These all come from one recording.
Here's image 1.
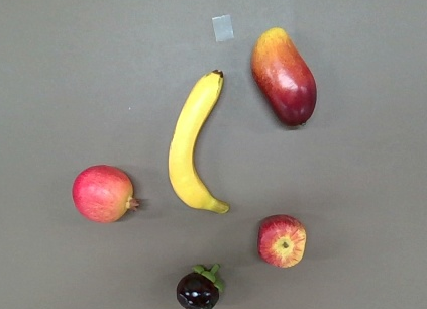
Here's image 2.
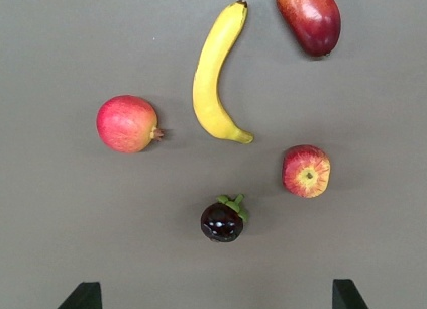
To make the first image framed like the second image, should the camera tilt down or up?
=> Down
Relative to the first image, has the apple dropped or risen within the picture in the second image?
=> Risen
